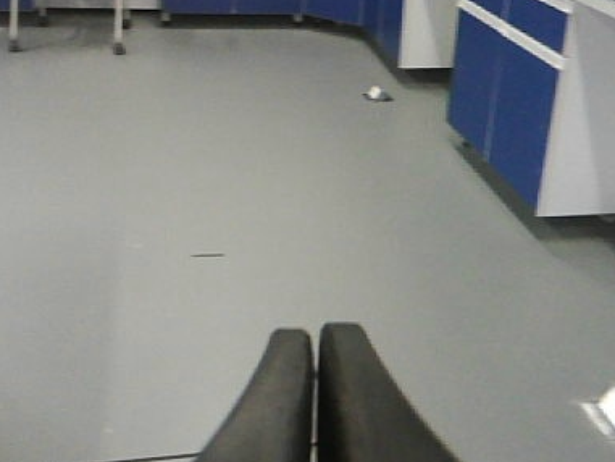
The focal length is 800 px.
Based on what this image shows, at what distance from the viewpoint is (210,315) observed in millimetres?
1854

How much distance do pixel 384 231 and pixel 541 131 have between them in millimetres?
517

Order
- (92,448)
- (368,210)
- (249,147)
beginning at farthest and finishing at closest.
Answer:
1. (249,147)
2. (368,210)
3. (92,448)

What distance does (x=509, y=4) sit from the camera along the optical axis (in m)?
2.32

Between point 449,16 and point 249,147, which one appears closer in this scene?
point 249,147

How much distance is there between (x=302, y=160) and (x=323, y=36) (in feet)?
5.94

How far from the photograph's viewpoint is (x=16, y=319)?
1.82m

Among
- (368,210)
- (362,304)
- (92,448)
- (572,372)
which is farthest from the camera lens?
(368,210)

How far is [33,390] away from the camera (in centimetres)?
160.2

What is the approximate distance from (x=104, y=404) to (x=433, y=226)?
3.701ft

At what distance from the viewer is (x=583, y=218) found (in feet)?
7.93

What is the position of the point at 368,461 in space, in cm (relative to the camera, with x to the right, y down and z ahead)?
(0.6, 2.3, 8.2)

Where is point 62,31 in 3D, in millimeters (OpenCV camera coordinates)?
(-1291, -1050, 4158)

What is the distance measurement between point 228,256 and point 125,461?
0.76 metres

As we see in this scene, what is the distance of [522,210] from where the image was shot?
2.46 meters

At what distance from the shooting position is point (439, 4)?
341.5cm

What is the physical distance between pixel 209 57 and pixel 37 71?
0.80m

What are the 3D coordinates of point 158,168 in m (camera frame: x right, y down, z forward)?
(-0.486, -0.204, 2.603)

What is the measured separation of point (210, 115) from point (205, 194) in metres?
0.73

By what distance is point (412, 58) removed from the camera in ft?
11.55

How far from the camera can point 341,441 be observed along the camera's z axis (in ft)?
0.29

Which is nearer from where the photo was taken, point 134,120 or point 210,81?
point 134,120

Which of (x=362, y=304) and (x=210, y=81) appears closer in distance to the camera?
(x=362, y=304)
